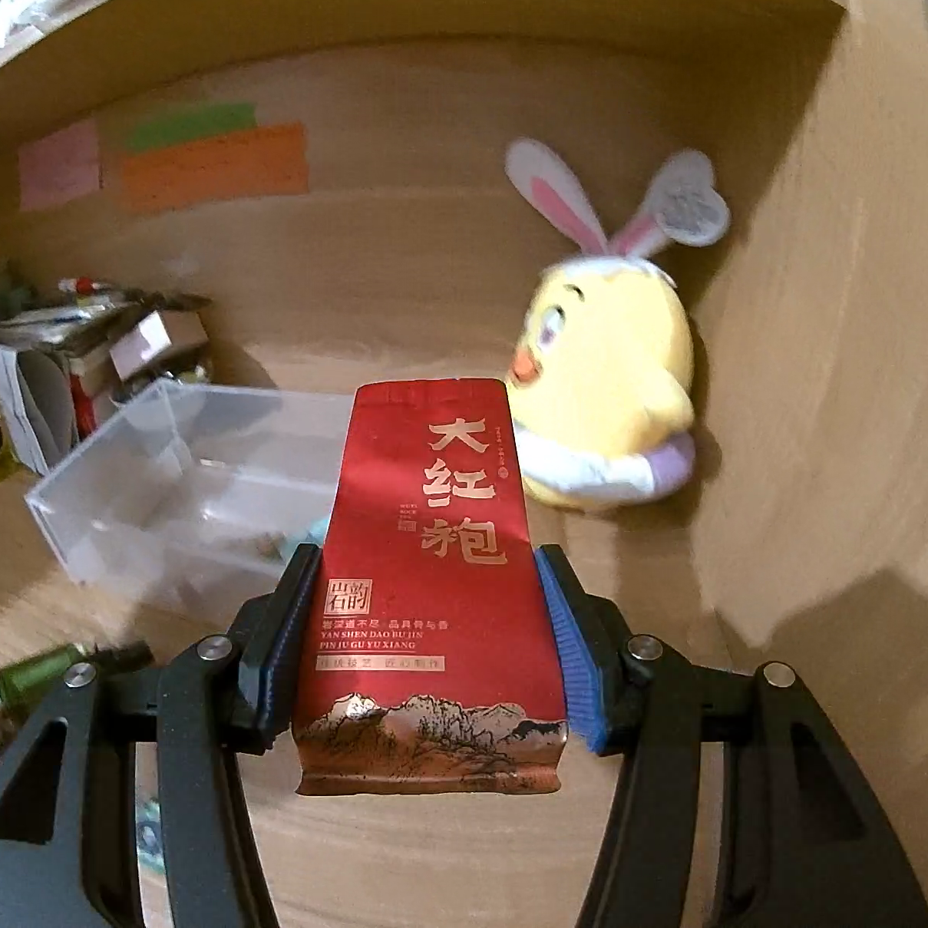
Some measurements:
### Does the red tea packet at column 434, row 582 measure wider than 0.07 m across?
No

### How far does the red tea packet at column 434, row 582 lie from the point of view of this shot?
0.100 m

